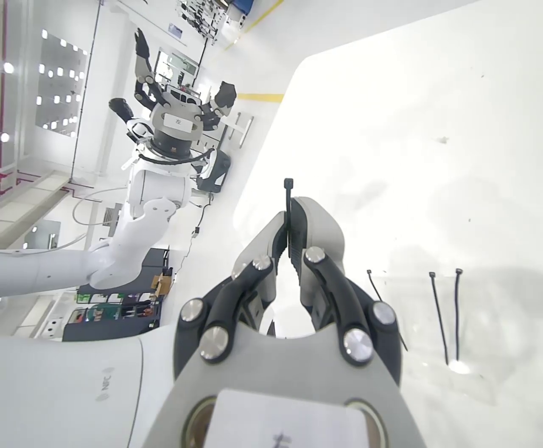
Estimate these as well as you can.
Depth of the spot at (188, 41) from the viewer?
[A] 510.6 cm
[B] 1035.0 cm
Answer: A
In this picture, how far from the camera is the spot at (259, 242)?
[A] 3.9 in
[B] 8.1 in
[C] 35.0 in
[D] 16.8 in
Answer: A
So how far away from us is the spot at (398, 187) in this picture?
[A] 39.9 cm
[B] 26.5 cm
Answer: B
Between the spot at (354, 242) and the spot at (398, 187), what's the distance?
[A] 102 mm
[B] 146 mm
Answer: A
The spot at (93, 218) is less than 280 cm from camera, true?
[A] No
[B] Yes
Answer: A
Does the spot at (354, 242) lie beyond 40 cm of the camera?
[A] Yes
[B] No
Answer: B
